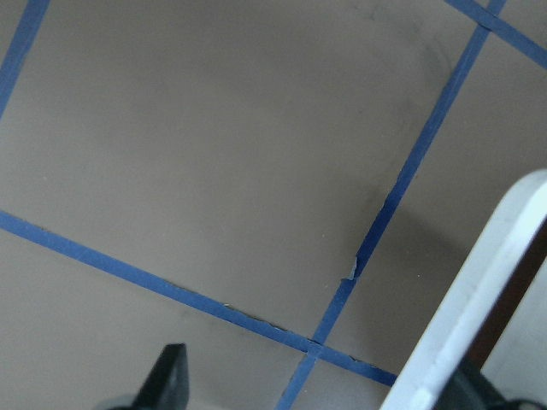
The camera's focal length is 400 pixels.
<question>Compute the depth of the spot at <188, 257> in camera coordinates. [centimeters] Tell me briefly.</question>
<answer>The spot at <188, 257> is at a depth of 25.0cm.</answer>
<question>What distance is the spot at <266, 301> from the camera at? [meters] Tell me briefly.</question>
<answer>From the lens, the spot at <266, 301> is about 0.263m away.</answer>
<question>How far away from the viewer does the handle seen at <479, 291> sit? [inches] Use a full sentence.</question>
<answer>The z-distance from the camera to the handle seen at <479, 291> is 4.6in.</answer>
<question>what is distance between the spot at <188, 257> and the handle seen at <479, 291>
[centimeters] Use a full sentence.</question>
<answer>A straight line from the spot at <188, 257> to the handle seen at <479, 291> would be 17.7cm long.</answer>
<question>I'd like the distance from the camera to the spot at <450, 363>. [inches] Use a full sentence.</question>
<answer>The z-distance from the camera to the spot at <450, 363> is 4.9in.</answer>
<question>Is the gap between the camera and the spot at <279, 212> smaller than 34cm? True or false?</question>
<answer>True</answer>
